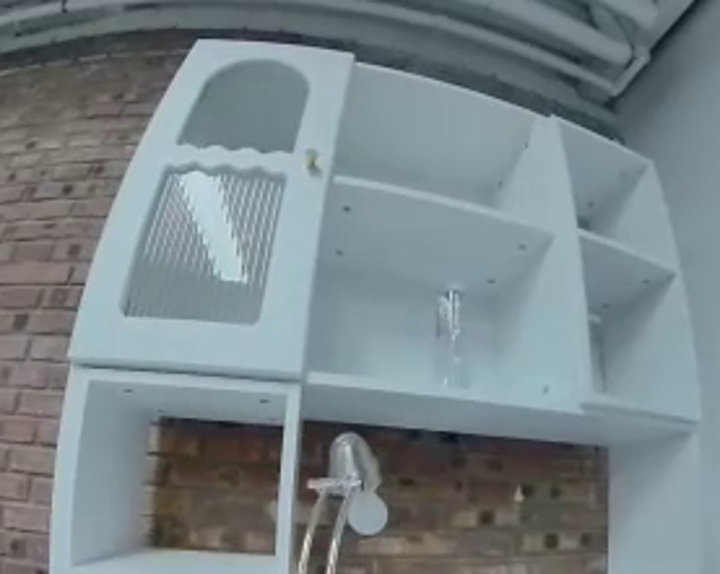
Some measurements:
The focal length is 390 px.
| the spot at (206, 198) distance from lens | 0.576 m |
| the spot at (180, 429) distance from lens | 0.694 m |
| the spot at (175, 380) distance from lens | 0.450 m |
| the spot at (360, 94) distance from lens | 0.825 m |
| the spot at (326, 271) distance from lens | 0.830 m |
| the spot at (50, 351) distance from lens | 0.744 m |
